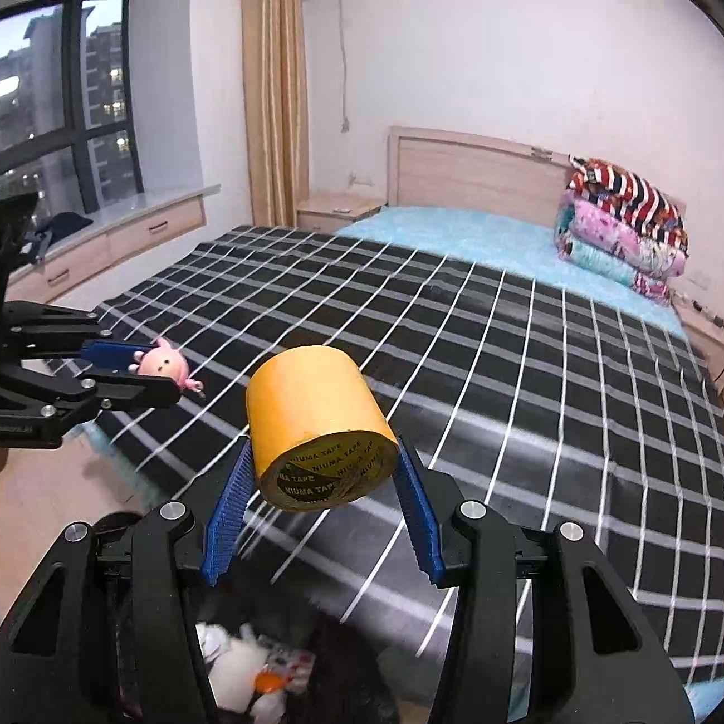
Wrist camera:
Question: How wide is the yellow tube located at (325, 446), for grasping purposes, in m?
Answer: 0.043 m

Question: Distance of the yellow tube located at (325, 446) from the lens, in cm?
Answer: 9.7 cm

